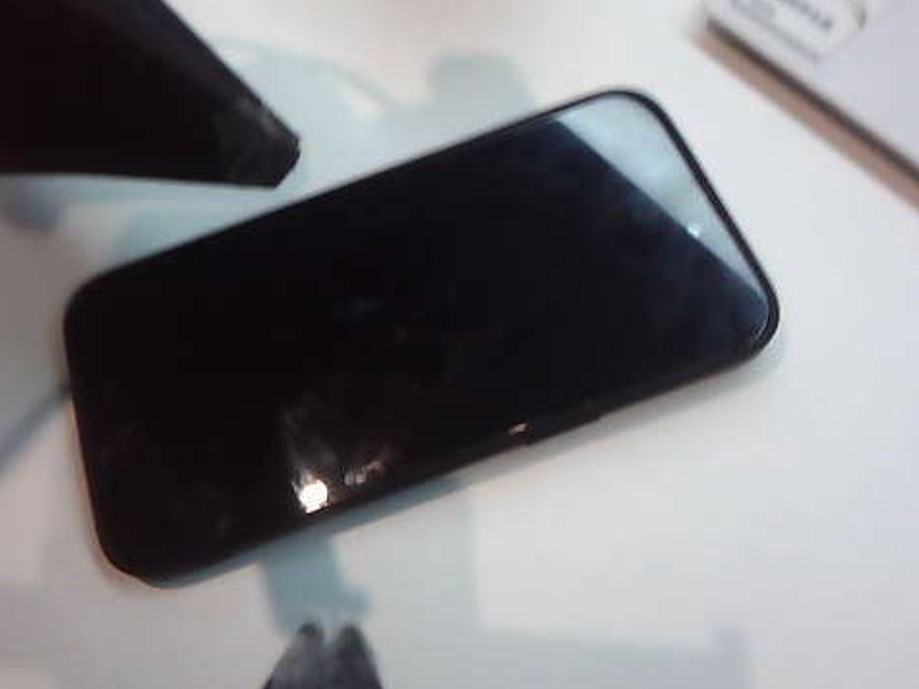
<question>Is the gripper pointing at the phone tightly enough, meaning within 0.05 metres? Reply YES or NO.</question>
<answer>YES</answer>
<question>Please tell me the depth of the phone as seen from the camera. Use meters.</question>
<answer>0.211 metres</answer>
